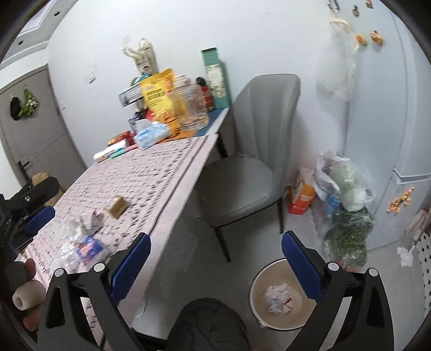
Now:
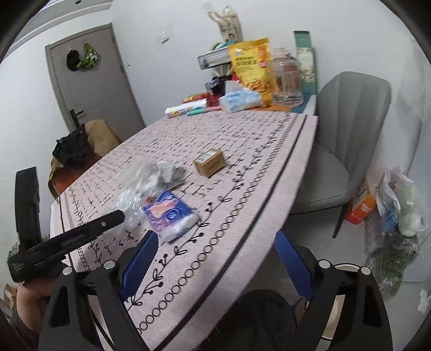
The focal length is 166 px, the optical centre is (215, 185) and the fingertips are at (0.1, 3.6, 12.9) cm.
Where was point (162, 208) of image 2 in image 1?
[86, 249]
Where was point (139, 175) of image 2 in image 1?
[69, 229]
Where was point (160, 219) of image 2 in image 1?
[86, 257]
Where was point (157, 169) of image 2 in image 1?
[80, 221]
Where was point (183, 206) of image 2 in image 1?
[98, 245]
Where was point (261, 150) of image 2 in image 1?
[156, 185]
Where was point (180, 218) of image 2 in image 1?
[97, 254]
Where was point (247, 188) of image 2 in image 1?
[139, 222]
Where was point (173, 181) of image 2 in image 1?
[94, 227]
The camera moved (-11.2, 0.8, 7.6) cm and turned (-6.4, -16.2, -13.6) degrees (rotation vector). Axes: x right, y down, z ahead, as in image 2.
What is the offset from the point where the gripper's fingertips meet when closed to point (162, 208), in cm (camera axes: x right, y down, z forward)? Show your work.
Match in image 1: (86, 249)
Lens distortion: too large to triangulate
Depth by eye ~ 21.2 cm
Right of the camera ~ -7.1 cm
Down from the camera ~ 3.1 cm
From the fingertips = (right, down, depth) - fingertips = (-7.1, 3.1, 21.2) - (0.1, 3.6, 12.9) = (-7.2, -0.5, 8.3) cm
Would closing now pinch that exact spot? no
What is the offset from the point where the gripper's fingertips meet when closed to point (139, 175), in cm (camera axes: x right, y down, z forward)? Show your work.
Match in image 1: (69, 229)
Lens distortion: too large to triangulate
Depth by eye ~ 23.2 cm
Right of the camera ~ -11.5 cm
Down from the camera ~ -1.5 cm
From the fingertips = (right, down, depth) - fingertips = (-11.5, -1.5, 23.2) - (0.1, 3.6, 12.9) = (-11.6, -5.1, 10.3) cm
Would closing now pinch that exact spot? no
